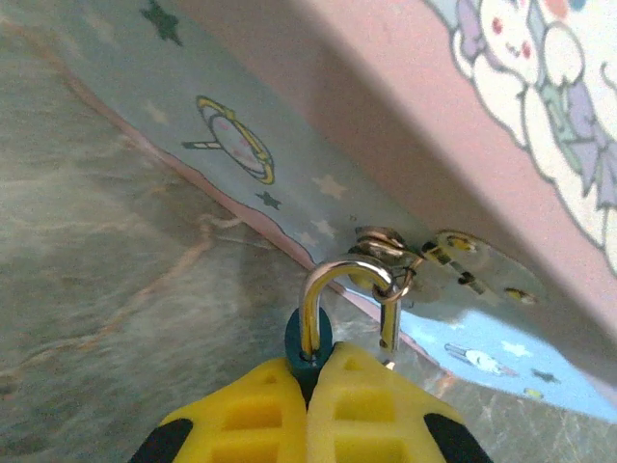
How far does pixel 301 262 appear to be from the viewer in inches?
4.50

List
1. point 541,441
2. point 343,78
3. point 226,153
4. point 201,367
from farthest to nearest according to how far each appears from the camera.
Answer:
1. point 541,441
2. point 201,367
3. point 226,153
4. point 343,78

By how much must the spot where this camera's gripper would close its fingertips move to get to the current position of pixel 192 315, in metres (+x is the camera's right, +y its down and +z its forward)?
(-0.031, -0.013, 0.006)

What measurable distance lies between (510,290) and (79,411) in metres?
0.094

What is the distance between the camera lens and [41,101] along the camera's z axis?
0.290 feet

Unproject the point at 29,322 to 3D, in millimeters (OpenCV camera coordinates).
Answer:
(-61, 20, 83)

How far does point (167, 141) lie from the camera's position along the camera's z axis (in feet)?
0.293

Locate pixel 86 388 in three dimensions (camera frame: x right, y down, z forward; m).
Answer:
(-0.050, 0.036, 0.087)

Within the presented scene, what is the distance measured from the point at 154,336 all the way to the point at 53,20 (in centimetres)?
8.1

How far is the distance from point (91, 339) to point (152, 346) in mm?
14

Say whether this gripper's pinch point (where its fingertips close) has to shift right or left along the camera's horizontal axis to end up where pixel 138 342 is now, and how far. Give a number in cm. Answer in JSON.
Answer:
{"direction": "left", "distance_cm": 4.2}

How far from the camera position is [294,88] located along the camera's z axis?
1.95 inches

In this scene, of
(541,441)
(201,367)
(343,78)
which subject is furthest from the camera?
(541,441)

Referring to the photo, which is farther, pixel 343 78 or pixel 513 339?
pixel 513 339

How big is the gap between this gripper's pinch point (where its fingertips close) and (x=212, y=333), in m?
0.028

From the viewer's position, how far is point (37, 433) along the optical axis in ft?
0.269

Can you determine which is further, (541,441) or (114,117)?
(541,441)

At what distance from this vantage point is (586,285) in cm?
5.5

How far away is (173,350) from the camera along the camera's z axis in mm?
97

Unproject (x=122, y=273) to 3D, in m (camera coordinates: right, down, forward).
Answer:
(-0.045, 0.010, 0.093)

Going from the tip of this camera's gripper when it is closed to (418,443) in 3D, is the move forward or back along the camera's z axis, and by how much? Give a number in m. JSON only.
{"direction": "back", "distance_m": 0.037}

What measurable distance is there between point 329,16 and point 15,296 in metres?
0.087

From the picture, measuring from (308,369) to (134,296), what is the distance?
0.047m

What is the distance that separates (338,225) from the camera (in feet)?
0.256

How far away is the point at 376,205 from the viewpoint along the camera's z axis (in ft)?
0.209

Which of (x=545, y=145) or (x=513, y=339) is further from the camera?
(x=513, y=339)

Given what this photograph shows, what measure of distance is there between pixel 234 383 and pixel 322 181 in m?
0.045
